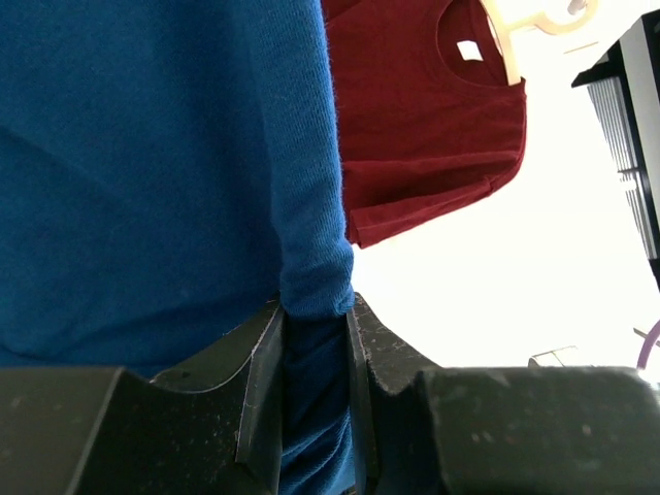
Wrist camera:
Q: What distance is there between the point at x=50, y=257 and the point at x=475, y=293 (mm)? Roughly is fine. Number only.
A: 770
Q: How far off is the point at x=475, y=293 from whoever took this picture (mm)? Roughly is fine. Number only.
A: 815
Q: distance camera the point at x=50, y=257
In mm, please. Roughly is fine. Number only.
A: 168
